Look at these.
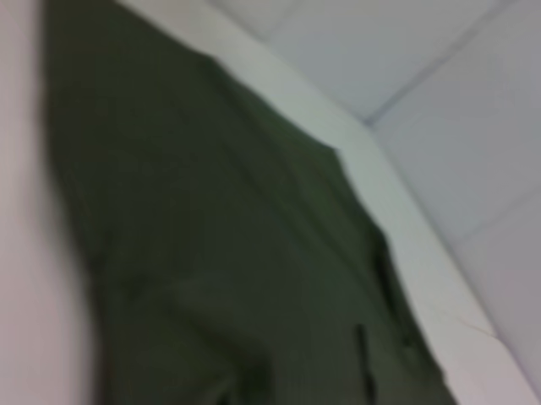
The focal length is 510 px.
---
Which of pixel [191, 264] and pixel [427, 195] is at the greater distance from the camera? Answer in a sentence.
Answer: Of pixel [191, 264] and pixel [427, 195], the more remote from the camera is pixel [427, 195].
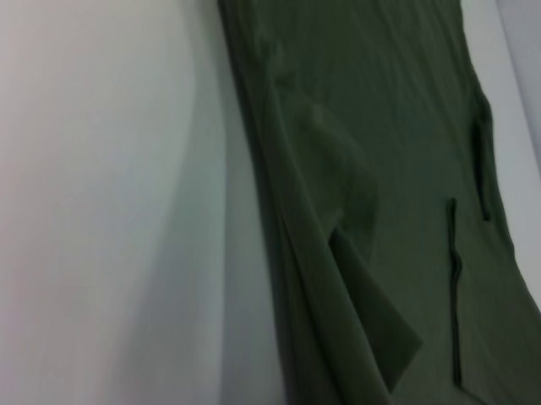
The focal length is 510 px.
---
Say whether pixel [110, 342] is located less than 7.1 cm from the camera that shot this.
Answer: No
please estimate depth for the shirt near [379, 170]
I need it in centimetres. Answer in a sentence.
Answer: In camera coordinates, the shirt near [379, 170] has a depth of 39.0 cm.
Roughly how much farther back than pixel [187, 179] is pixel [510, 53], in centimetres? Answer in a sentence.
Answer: The range offset of pixel [510, 53] beyond pixel [187, 179] is 82.1 cm.
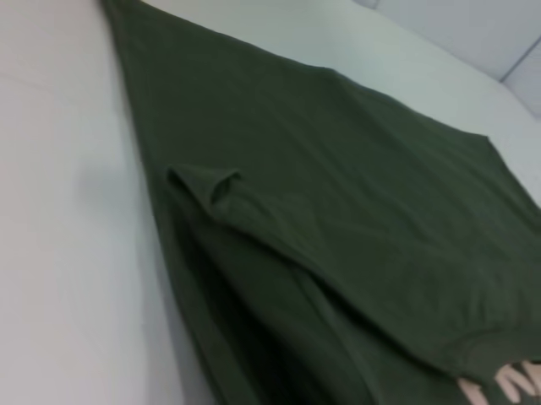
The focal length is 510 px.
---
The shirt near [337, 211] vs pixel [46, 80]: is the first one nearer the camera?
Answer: No
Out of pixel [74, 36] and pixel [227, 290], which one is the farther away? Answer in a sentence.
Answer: Between pixel [74, 36] and pixel [227, 290], the greater distance from the camera belongs to pixel [74, 36].
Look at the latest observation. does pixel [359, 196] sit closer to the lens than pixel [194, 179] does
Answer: No
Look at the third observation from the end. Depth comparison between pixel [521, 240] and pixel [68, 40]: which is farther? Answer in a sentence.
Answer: Seen from the camera, of pixel [521, 240] and pixel [68, 40] the further one is pixel [521, 240].
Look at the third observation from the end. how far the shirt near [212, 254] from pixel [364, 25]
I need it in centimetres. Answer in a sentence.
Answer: Measured point to point, the shirt near [212, 254] and pixel [364, 25] are 78.1 cm apart.
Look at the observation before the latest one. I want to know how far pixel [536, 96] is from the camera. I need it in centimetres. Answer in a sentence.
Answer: Relative to the camera, pixel [536, 96] sits at a depth of 99.3 cm.
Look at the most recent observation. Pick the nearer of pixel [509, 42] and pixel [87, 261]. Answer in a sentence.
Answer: Of pixel [509, 42] and pixel [87, 261], the lower depth value goes to pixel [87, 261].
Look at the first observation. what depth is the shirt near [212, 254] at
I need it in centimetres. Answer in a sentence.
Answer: The shirt near [212, 254] has a depth from the camera of 40.1 cm.
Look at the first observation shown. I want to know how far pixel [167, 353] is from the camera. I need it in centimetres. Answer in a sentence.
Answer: Seen from the camera, pixel [167, 353] lies at a depth of 29.2 cm.
